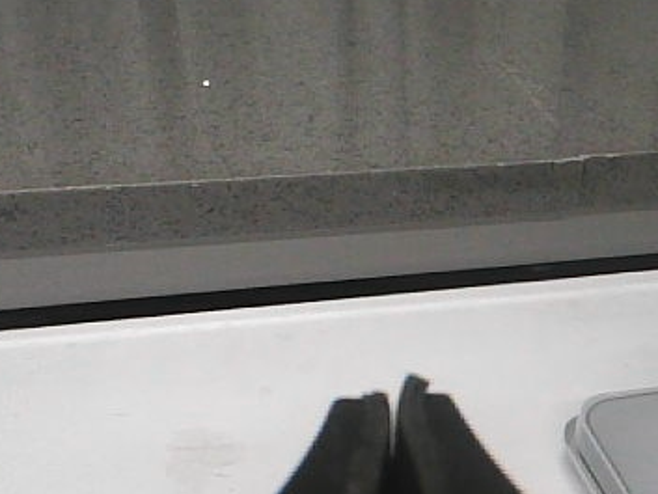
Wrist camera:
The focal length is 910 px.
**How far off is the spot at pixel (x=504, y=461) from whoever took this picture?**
0.480 m.

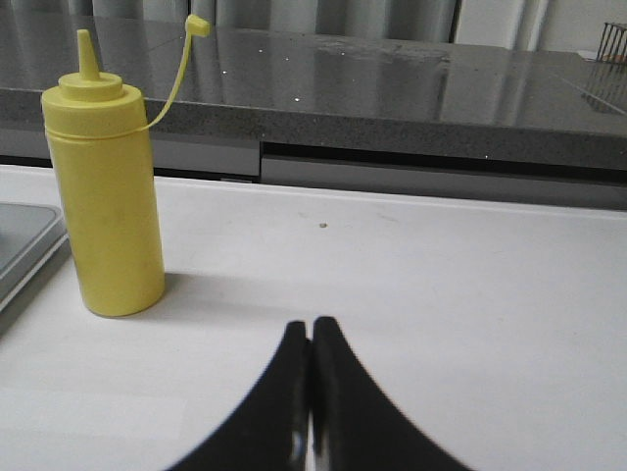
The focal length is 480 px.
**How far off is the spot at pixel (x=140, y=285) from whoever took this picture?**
0.358 m.

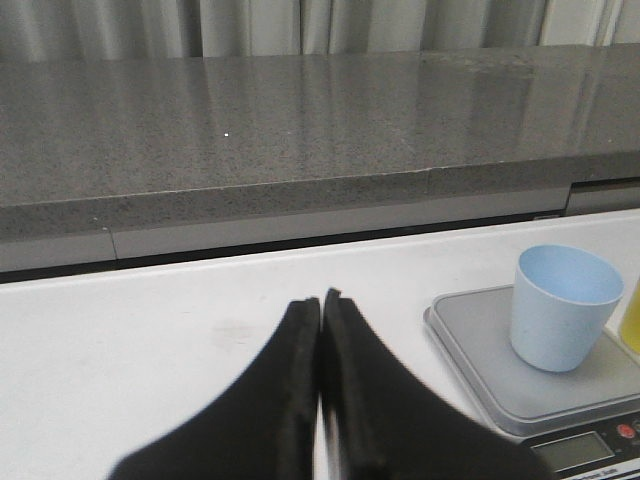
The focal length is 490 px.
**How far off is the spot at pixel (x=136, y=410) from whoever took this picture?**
0.408 m.

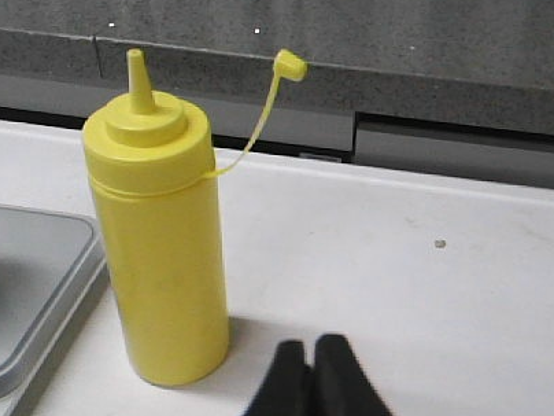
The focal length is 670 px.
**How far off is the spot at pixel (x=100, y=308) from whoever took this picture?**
0.458 m.

